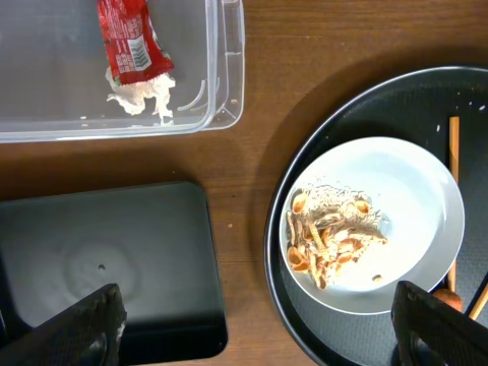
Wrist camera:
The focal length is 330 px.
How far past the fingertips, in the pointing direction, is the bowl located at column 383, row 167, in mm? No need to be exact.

235 millimeters

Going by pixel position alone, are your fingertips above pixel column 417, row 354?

yes

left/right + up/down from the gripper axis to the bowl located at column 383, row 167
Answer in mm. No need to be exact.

right 124 millimeters and down 59 millimeters

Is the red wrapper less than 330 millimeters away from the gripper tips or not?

yes

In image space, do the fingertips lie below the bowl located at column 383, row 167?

yes

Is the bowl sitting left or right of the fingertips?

right

